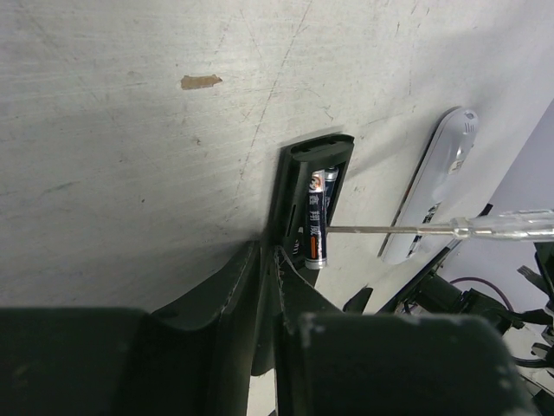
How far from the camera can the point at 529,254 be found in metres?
0.73

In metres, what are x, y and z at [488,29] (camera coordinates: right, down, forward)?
(0.133, -0.113, 0.210)

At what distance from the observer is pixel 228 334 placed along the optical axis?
7.8 centimetres

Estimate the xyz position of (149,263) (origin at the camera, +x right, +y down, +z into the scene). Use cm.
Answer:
(-4.1, 1.7, 11.1)

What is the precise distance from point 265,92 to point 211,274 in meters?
0.07

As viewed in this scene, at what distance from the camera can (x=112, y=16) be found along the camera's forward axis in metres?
0.07

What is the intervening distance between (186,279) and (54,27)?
91mm

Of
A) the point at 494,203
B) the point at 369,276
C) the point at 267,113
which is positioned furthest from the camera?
the point at 494,203

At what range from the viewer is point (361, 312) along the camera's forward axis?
0.35 m

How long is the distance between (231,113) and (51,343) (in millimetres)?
82

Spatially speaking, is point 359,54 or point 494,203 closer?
point 359,54

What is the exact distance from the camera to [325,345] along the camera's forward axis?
0.03 metres

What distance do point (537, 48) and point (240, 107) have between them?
14.08 inches

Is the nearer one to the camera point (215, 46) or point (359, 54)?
point (215, 46)

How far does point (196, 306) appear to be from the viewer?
8.0cm

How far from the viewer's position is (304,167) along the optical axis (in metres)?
0.13

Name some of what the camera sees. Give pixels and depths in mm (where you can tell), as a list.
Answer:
- black remote (294, 167): 128 mm
- batteries (316, 232): 154 mm
- pale stick (407, 227)

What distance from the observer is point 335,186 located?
0.15 m
